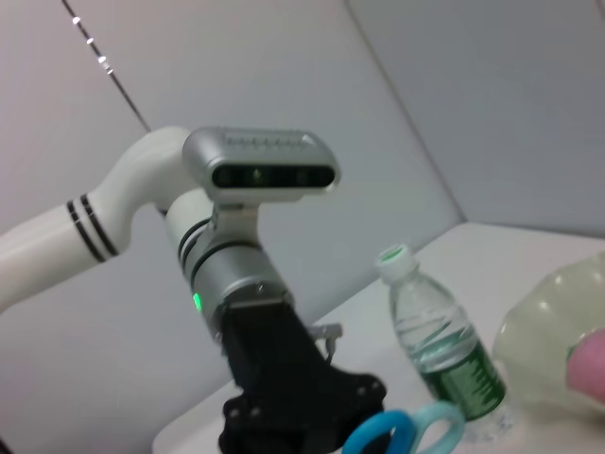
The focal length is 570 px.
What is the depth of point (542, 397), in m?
0.42
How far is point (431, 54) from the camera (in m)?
0.77
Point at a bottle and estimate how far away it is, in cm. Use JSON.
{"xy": [436, 333], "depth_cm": 45.3}
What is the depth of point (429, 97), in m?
0.83
